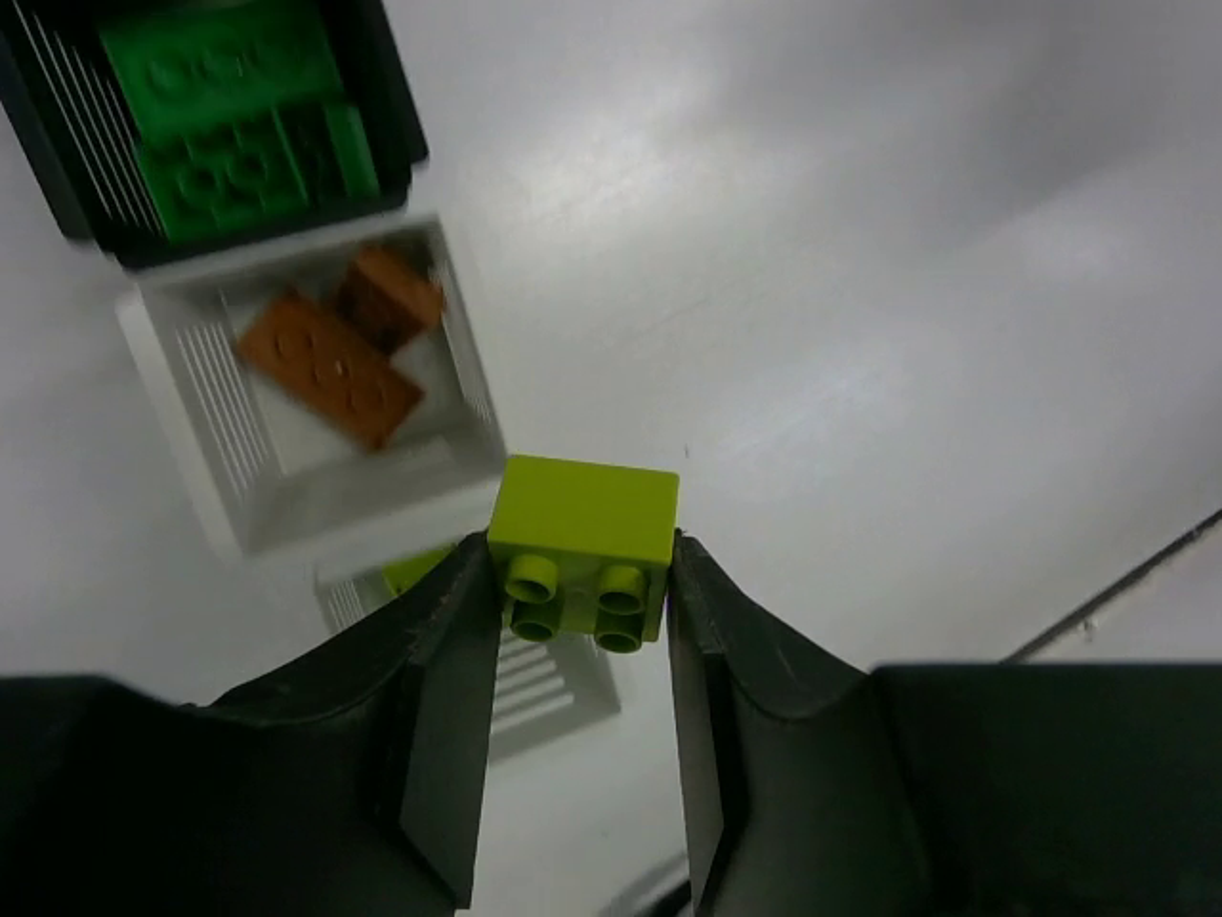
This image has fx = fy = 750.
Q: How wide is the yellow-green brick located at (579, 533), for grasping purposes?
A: Roughly 31 millimetres.
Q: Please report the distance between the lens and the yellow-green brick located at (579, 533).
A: Roughly 130 millimetres.
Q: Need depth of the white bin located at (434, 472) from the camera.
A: Roughly 241 millimetres.
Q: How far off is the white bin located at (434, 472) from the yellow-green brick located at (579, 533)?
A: Roughly 122 millimetres.
